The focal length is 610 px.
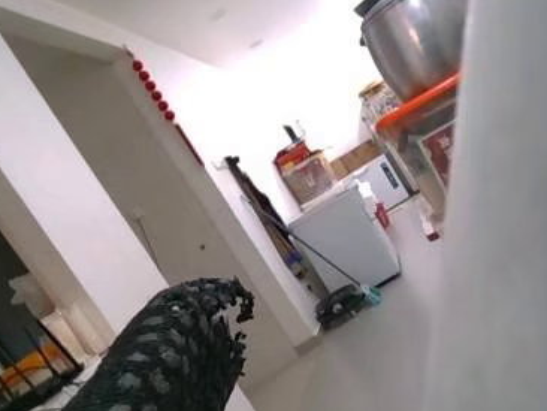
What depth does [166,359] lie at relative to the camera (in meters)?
0.087

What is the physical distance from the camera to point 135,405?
75mm

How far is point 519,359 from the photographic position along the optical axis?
0.082 metres

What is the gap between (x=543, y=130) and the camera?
0.366ft

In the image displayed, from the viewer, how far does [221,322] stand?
101 mm

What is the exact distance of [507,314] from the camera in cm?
8.5

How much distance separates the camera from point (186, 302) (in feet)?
0.330

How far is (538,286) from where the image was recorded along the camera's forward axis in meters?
0.080
